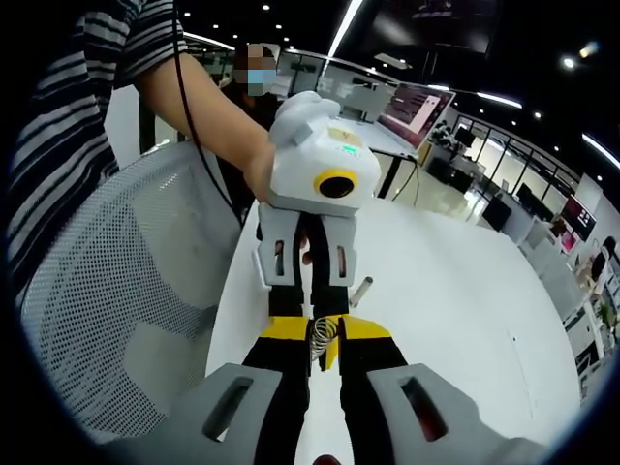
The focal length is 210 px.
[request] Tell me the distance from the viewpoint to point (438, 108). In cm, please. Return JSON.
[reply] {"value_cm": 45.1}
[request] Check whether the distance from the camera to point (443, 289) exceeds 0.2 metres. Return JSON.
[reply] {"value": true}
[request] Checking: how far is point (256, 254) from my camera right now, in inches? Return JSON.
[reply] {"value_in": 5.5}
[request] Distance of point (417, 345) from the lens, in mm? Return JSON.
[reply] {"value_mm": 240}
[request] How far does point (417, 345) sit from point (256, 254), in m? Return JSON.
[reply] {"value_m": 0.261}
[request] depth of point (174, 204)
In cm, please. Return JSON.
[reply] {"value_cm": 20.0}
